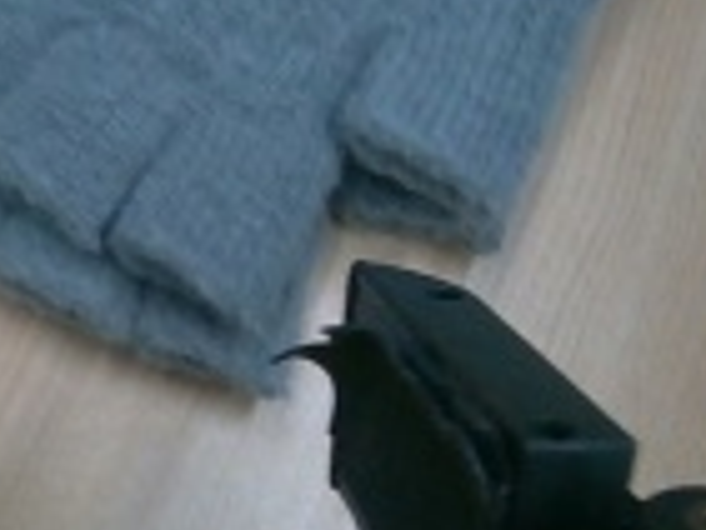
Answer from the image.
Query: What distance is point [317, 2] from the camera at, in cm?
Result: 19.7 cm
Query: Compute the depth of point [423, 222] in camera coordinates. [cm]
Result: 18.6 cm
Query: quick q: point [152, 517] under 40 cm from the cam?
Result: Yep
Query: How do point [558, 27] and point [202, 337] compare, which is closer to the camera?
Result: Point [202, 337]
Query: Now find how far point [317, 2] is from point [152, 517]. [cm]
Result: 9.5 cm
Query: Which is the closer of the two, point [152, 392] or point [548, 392]?
Result: Point [548, 392]
Query: How long would a straight line from point [152, 392] to point [423, 222] be, in cm?
Result: 5.3 cm
